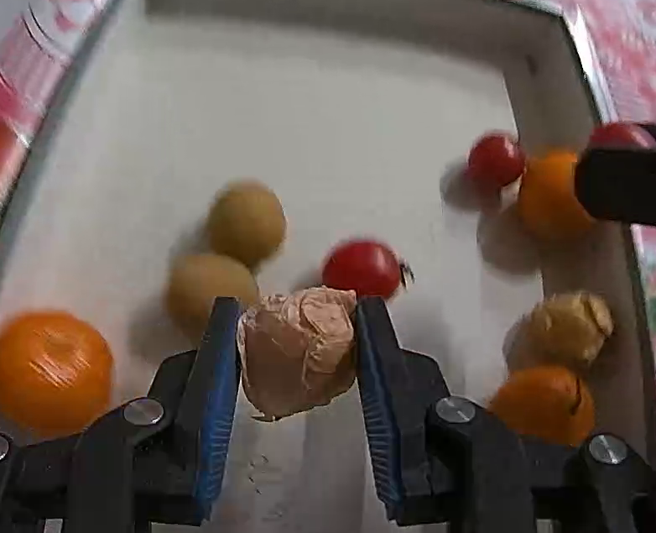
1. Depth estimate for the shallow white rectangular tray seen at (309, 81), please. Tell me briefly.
Close to 8.3 inches.
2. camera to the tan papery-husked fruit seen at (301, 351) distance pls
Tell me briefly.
4.1 inches from the camera.
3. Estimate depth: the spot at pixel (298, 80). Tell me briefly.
Approximately 8.3 inches.
